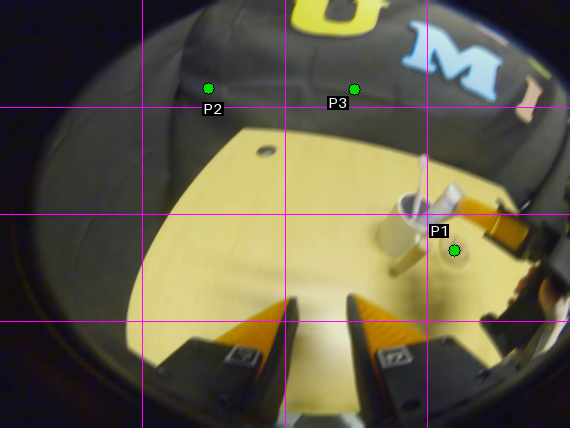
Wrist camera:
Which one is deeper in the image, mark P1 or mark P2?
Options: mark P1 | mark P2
mark P2
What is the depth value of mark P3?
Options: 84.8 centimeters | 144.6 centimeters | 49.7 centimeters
49.7 centimeters
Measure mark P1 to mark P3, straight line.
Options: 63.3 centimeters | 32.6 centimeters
63.3 centimeters
